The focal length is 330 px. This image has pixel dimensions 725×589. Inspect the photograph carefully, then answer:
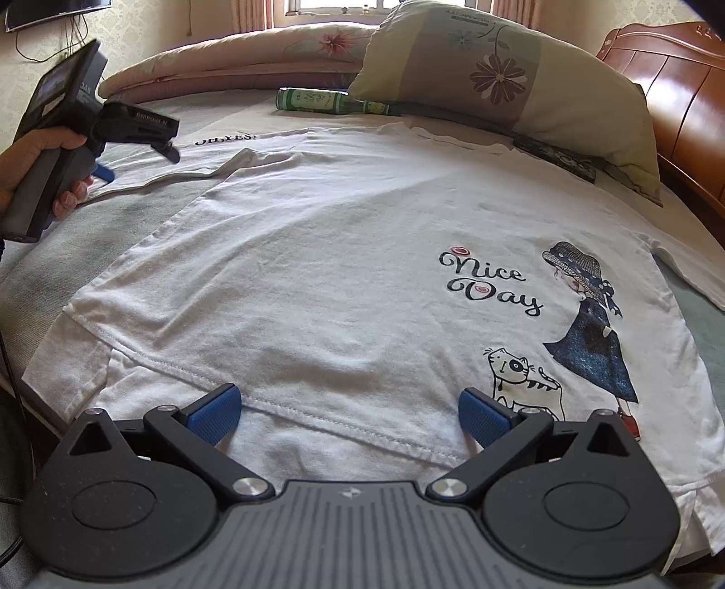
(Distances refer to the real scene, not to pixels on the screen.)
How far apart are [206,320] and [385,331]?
0.325ft

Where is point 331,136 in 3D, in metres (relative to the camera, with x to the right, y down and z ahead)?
(-0.028, -0.251, 0.435)

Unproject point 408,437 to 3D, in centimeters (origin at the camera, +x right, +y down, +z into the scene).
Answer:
(2.5, 5.4, 13.7)

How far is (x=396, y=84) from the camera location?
1.754 ft

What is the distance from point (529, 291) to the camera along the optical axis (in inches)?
8.21

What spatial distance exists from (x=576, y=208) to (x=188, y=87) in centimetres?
114.0

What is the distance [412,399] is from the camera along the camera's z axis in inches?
5.89

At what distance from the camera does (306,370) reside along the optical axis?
0.159 m

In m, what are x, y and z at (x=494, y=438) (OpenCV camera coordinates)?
(0.048, 0.043, 0.101)

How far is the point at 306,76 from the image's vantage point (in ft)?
2.516

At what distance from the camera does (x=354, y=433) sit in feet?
0.451

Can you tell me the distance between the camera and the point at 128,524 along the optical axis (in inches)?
1.49

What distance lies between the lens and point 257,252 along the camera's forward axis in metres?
0.217

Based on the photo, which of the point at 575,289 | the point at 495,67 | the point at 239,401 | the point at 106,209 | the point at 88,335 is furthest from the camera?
the point at 495,67

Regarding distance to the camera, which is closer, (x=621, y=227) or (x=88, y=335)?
(x=88, y=335)

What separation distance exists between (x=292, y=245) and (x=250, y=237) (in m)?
0.033

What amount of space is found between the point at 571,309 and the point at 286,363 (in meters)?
0.188

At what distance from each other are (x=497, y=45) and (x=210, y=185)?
0.582 meters

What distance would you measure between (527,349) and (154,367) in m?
0.203

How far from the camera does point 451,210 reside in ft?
0.899

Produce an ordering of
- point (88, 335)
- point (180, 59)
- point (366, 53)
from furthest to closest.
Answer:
point (180, 59) > point (366, 53) > point (88, 335)

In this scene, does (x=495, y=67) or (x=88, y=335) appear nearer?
(x=88, y=335)

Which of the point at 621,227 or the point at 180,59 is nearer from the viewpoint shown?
the point at 621,227
